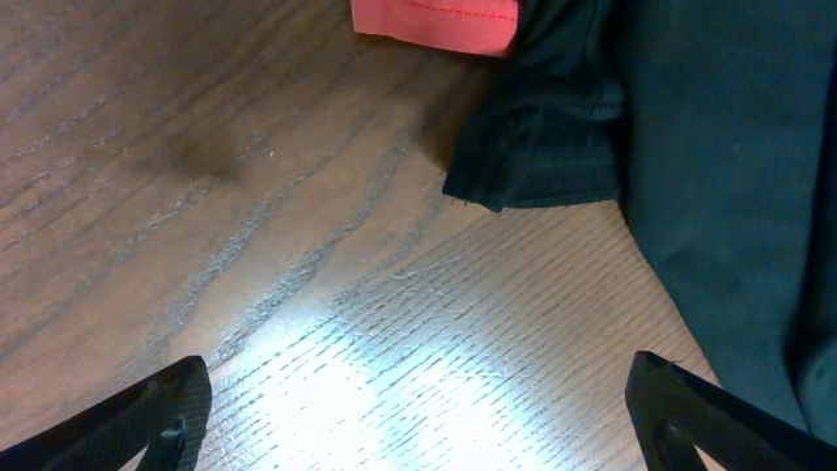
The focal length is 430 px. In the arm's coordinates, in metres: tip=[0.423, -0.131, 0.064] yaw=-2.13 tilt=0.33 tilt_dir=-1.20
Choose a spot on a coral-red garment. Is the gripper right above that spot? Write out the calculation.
Coral-red garment: at (458, 25)
Where the gripper would land: (377, 290)
Offset right in the image ≈ 0.025 m
Offset up in the image ≈ 0.095 m
Image right, in the arm's axes = (cos(yaw), sin(yaw)) = (cos(-2.13), sin(-2.13)) = (-0.531, -0.848)
Image up, in the arm's axes = (-sin(yaw), cos(yaw)) = (0.848, -0.531)
Move = offset right × image right + offset up × image up = 0.025 × (-0.531, -0.848) + 0.095 × (0.848, -0.531) = (0.067, -0.072) m
Goal = tip + move = (0.423, -0.131) + (0.067, -0.072) = (0.490, -0.203) m
Distance to move = √(0.067² + (-0.072)²) = 0.098 m
Lined up (within 0.02 m)? 0.098 ≥ 0.02, so no
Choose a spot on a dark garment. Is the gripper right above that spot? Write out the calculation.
Dark garment: at (725, 63)
Where the gripper would land: (377, 290)
Offset right in the image ≈ 0.116 m
Offset up in the image ≈ 0.084 m
Image right, in the arm's axes = (cos(yaw), sin(yaw)) = (cos(-2.13), sin(-2.13)) = (-0.531, -0.848)
Image up, in the arm's axes = (-sin(yaw), cos(yaw)) = (0.848, -0.531)
Move = offset right × image right + offset up × image up = 0.116 × (-0.531, -0.848) + 0.084 × (0.848, -0.531) = (0.010, -0.143) m
Goal = tip + move = (0.423, -0.131) + (0.010, -0.143) = (0.433, -0.274) m
Distance to move = √(0.010² + (-0.143)²) = 0.143 m
Lined up (within 0.02 m)? 0.143 ≥ 0.02, so no
